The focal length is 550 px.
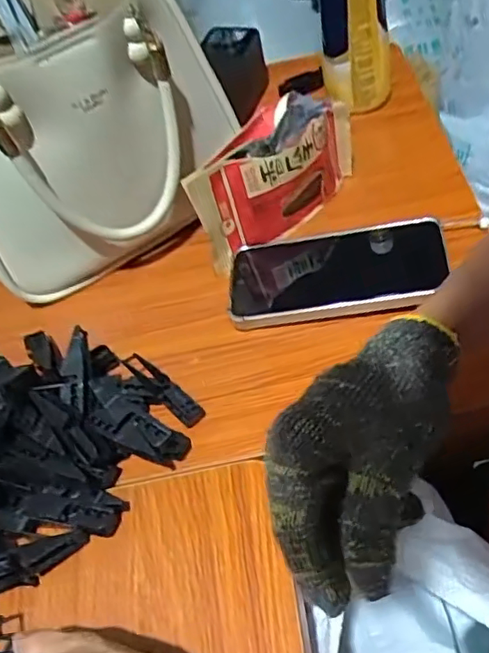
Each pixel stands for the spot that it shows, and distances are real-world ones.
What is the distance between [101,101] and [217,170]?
0.260 feet

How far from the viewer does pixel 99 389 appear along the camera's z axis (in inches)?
15.21

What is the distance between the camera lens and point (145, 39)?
43.3cm

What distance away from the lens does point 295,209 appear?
0.496m

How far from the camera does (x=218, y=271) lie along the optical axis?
48.8 centimetres

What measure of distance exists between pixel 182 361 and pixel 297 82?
0.355 metres

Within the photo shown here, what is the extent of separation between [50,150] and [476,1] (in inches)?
33.99

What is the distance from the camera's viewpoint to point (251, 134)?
47.0cm

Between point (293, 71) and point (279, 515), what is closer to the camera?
point (279, 515)

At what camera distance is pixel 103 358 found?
44.4 centimetres

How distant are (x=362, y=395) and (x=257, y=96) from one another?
49.8 centimetres

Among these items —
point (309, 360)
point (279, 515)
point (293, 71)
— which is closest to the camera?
point (279, 515)

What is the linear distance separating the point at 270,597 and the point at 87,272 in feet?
1.038

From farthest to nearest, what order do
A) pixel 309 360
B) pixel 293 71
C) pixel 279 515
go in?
pixel 293 71 > pixel 309 360 > pixel 279 515

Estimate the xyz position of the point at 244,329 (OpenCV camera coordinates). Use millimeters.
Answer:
(3, 8, 441)

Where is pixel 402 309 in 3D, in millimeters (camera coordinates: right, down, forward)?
(119, -10, 416)

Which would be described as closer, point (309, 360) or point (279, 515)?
point (279, 515)

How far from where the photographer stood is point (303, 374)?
40.4cm

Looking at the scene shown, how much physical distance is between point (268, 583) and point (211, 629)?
0.041 m

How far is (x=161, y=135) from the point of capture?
1.562ft

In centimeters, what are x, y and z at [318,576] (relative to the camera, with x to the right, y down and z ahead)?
(3.2, 11.2, 22.8)

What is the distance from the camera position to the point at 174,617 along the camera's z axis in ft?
0.978
